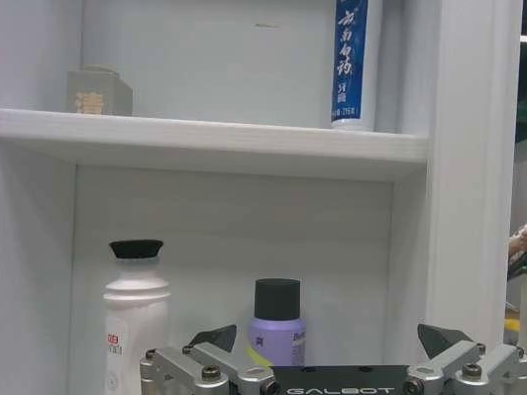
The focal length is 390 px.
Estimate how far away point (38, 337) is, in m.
0.274
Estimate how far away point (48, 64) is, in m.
0.261
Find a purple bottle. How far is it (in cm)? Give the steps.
Position in the image: (276, 327)
Endpoints: (251, 322), (303, 322)
Apparent size = 303 - 251 = 52 px
Real size ≈ 3.8 cm
Depth = focal length × real size / apparent size = 390 × 3.8 / 52 = 28.5 cm
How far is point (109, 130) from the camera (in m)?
0.232
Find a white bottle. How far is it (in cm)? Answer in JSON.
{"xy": [135, 299], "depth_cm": 24.3}
